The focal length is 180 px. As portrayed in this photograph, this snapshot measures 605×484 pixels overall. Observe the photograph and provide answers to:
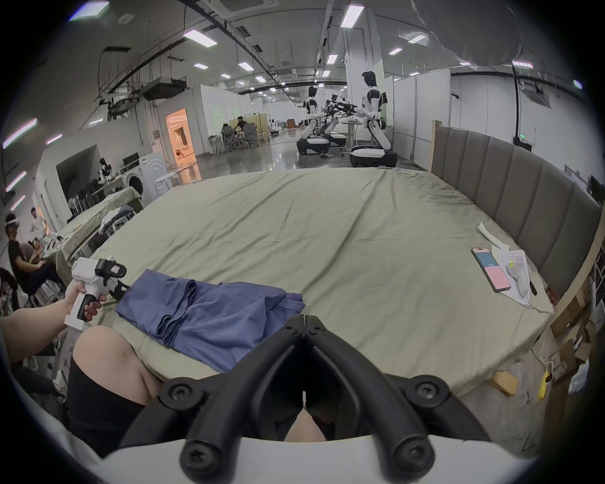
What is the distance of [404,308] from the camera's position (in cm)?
28.6

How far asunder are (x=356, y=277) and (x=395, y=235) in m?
0.206

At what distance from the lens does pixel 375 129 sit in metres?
2.154

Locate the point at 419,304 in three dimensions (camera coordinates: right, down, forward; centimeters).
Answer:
(22.7, 12.1, 28.6)

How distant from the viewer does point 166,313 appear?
0.268 metres

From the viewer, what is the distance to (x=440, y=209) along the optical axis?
0.569m

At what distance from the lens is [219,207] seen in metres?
0.702

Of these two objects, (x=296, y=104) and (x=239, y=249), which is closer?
(x=239, y=249)

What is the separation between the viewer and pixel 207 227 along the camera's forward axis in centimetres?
56.8

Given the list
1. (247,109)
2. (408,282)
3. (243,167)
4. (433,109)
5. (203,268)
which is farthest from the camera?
(247,109)

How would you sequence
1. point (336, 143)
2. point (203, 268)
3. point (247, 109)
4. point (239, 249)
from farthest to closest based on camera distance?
1. point (247, 109)
2. point (336, 143)
3. point (239, 249)
4. point (203, 268)

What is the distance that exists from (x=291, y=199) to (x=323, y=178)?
0.995 feet

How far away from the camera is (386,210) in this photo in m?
0.579

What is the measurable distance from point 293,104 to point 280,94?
0.745 metres

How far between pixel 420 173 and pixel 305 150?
323.1 cm

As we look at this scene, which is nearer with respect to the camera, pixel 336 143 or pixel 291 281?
pixel 291 281

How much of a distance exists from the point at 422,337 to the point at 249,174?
47.43 inches

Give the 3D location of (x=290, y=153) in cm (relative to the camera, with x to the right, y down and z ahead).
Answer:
(-31.4, -228.4, 428.6)

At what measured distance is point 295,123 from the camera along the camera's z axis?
21.774ft

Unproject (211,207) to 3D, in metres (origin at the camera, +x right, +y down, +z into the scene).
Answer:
(-0.397, -0.152, 0.715)

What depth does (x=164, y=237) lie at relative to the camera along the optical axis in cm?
54.9

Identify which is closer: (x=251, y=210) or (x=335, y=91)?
(x=251, y=210)

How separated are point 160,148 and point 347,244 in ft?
29.145
